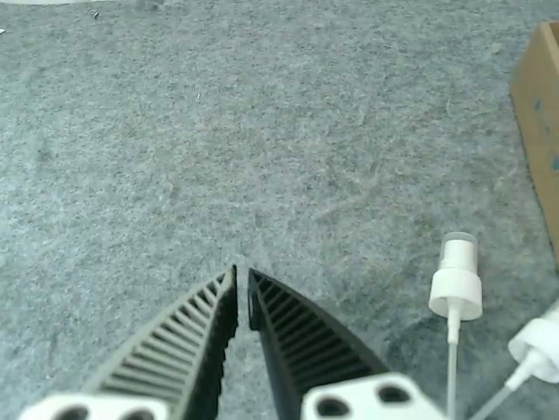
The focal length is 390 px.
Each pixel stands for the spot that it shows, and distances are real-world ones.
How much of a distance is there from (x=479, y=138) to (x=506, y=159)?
0.021m

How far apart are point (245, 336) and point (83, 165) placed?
0.177 meters

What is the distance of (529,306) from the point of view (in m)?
0.205

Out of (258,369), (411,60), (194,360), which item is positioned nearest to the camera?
(194,360)

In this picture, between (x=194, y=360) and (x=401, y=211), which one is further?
(x=401, y=211)

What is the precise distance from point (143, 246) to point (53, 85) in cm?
19.0

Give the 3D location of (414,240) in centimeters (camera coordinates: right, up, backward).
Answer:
(7.9, -1.5, -22.9)

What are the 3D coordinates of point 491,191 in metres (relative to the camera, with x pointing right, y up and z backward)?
(0.129, 0.014, -0.240)

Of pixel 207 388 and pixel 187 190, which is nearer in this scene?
pixel 207 388

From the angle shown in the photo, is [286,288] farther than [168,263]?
No

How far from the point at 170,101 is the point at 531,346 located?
0.280 metres

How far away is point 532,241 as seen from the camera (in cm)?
22.2

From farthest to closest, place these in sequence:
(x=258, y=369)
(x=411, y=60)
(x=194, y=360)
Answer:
(x=411, y=60) → (x=258, y=369) → (x=194, y=360)

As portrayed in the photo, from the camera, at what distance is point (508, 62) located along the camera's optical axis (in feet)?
0.949

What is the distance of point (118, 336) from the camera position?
0.224m

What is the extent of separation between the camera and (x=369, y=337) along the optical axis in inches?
8.11

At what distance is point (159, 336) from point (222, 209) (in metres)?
0.161

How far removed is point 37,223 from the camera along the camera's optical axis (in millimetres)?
268

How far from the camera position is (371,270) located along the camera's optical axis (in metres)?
0.223

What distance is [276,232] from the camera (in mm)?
244

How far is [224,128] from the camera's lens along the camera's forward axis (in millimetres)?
288

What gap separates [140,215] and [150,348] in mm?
180

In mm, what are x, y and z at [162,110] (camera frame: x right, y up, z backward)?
(-90, 79, -305)
